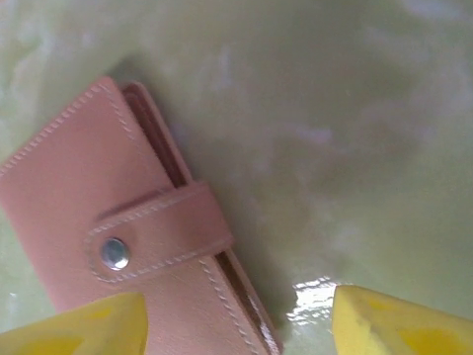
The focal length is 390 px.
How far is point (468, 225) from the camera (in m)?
0.104
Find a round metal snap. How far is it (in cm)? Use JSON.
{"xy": [116, 254], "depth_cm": 11.9}
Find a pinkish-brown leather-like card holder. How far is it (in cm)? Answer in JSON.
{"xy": [109, 214], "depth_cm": 12.7}
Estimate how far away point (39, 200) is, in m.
0.138
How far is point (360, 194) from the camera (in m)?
0.113
